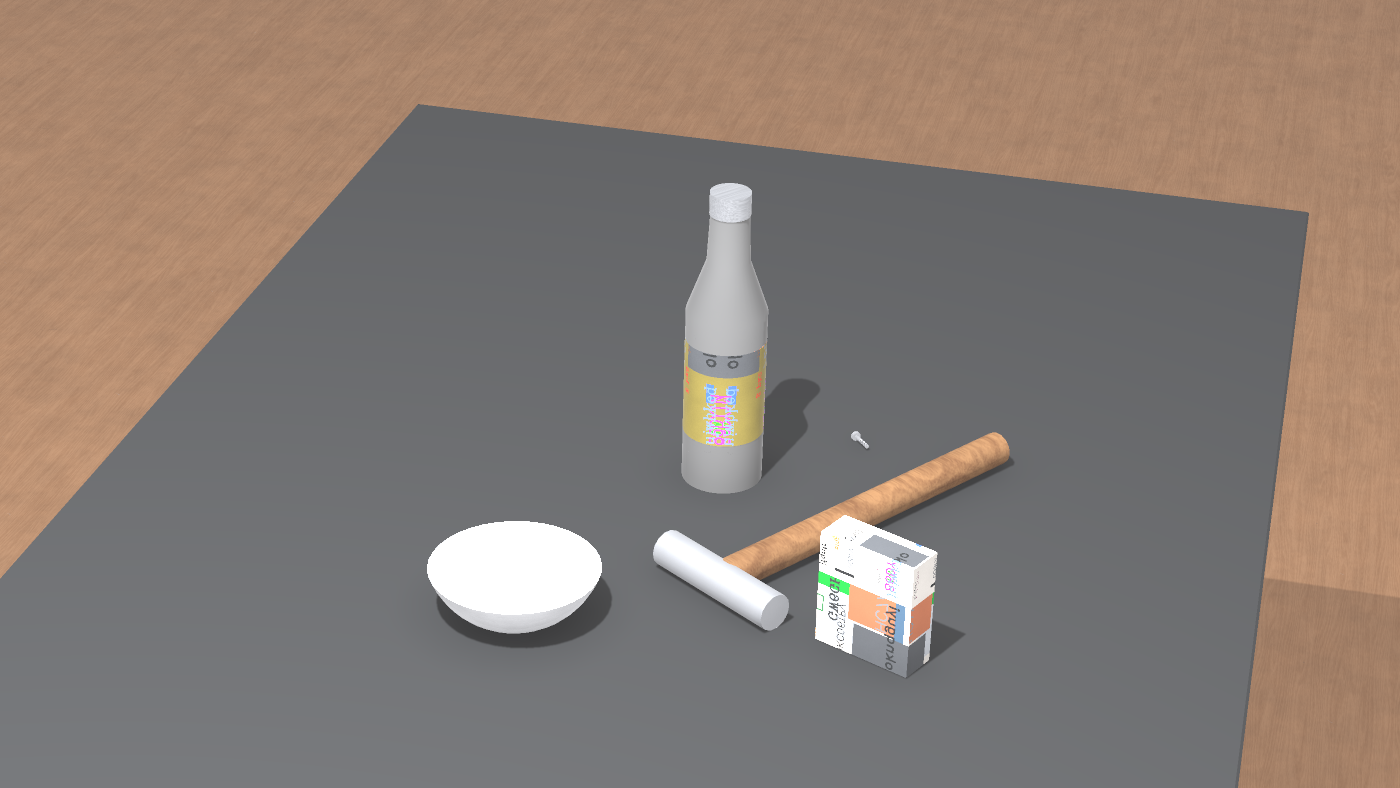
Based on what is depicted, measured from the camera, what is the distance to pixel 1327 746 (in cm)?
323.9

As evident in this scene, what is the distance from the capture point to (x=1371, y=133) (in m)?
4.86

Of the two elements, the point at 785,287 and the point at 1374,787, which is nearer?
the point at 785,287

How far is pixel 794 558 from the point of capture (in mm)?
1939

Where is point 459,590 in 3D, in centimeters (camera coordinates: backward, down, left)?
(-189.5, 13.5, 16.5)

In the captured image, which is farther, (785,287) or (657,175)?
(657,175)

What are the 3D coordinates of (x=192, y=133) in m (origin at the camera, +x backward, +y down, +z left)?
(-4.730, -0.447, 0.871)

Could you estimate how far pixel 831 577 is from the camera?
1.84 meters

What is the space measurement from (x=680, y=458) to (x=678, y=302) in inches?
10.29

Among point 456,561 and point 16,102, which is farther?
point 16,102

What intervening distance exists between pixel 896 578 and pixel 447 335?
1.908 ft

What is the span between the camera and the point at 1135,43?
521.4 centimetres

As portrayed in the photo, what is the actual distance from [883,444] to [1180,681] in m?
0.36

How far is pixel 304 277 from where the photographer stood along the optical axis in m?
2.33

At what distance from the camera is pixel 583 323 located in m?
2.27

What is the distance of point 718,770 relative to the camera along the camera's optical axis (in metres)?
1.74

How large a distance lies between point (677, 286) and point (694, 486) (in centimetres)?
33.4

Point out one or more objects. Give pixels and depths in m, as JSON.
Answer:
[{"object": "bottle", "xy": [725, 355], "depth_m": 1.983}, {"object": "box", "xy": [875, 595], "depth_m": 1.821}]
